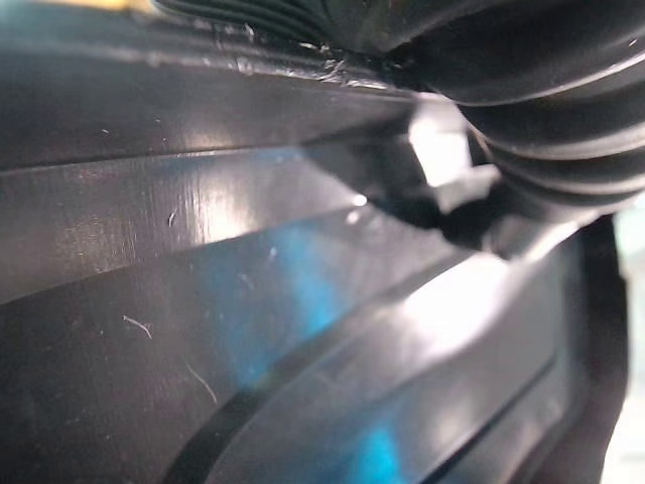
The camera is separated from the surface at (178, 469) by 86 mm.
Of the two, the surface at (535, 236) and the surface at (72, 172), the one nearest the camera is the surface at (72, 172).
The estimated distance from the surface at (178, 469) to the surface at (221, 127) is 94 mm.
